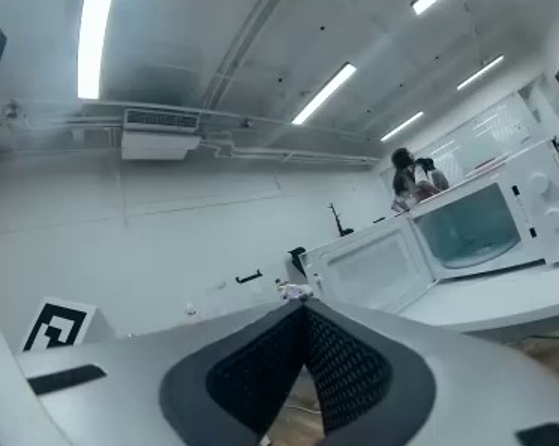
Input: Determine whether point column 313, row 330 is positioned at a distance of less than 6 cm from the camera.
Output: No
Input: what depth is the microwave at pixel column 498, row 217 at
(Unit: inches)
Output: 22.2
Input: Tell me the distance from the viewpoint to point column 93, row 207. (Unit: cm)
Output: 258.1
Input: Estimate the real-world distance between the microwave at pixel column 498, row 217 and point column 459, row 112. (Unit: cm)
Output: 542.2
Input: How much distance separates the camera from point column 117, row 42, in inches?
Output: 66.3
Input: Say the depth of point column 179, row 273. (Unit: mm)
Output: 2862
